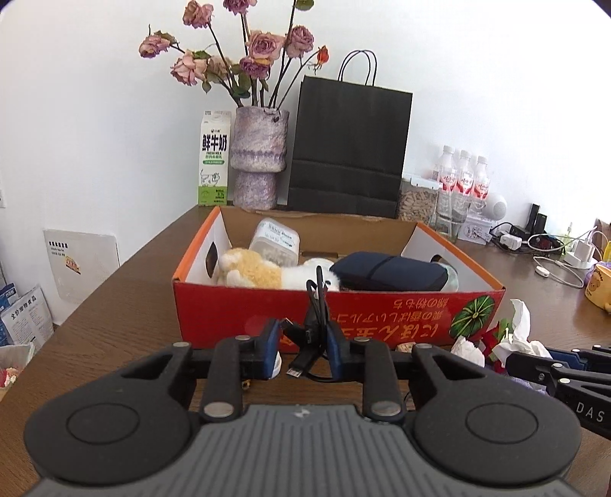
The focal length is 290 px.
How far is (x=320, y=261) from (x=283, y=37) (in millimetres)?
448

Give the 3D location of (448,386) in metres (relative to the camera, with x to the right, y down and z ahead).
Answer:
(0.039, 0.035, 0.064)

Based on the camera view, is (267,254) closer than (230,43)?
Yes

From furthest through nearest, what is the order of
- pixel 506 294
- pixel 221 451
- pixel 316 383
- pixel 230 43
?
pixel 230 43 → pixel 506 294 → pixel 316 383 → pixel 221 451

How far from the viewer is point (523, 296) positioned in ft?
1.311

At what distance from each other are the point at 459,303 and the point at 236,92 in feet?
1.931

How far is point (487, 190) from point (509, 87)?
0.366 meters

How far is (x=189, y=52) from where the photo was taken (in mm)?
425

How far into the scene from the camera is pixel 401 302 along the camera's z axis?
235 millimetres

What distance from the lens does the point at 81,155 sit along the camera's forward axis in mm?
700

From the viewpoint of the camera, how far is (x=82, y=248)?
83.1 cm

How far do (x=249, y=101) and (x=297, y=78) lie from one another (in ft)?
0.484

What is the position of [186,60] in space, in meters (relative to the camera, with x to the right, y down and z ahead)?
(-0.226, -0.377, 0.422)

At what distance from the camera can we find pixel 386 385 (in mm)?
69

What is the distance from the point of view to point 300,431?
5.2 centimetres

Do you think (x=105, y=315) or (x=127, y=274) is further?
(x=127, y=274)

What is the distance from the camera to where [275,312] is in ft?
0.735

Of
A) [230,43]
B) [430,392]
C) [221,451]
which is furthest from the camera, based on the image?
[230,43]

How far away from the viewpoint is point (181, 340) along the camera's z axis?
249 mm

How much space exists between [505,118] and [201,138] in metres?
0.880

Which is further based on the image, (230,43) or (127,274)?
(230,43)

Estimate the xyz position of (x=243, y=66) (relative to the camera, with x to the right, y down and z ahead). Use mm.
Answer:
(-117, -368, 459)

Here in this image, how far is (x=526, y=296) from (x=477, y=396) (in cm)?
50.2
